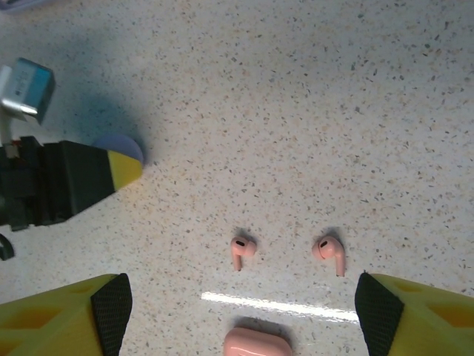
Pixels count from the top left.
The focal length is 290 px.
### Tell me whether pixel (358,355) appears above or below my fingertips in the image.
Below.

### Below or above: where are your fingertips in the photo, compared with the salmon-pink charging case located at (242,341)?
Above.

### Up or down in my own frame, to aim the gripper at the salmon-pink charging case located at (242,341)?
Down.

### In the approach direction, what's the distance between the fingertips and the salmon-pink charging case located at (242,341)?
0.092 meters forward.

